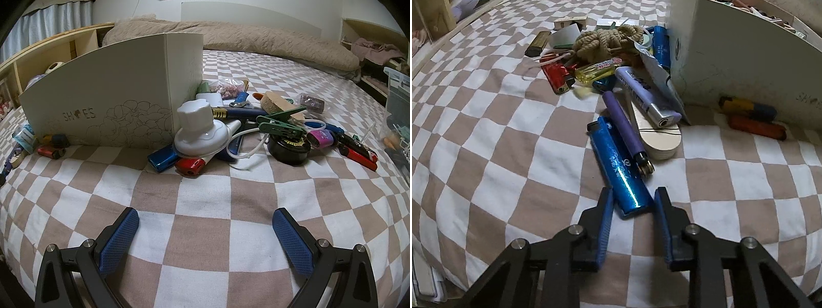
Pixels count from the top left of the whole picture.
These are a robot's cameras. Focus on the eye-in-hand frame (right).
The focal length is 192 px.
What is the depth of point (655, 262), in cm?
9.9
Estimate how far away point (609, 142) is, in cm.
13.8
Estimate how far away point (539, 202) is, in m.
0.112
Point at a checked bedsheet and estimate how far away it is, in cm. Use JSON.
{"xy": [478, 134], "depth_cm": 13.5}
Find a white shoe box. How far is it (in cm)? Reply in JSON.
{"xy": [742, 62], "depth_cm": 14.3}
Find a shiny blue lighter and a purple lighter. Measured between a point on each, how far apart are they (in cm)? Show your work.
Shiny blue lighter: at (621, 167), depth ≈ 12.7 cm
Purple lighter: at (625, 127), depth ≈ 13.9 cm
Difference across the image ≈ 2.8 cm
Depth difference = 13.9 − 12.7 = 1.2 cm
Straight-line distance = √(difference across the image² + depth difference²) = √(2.8² + 1.2²) = 3.0 cm
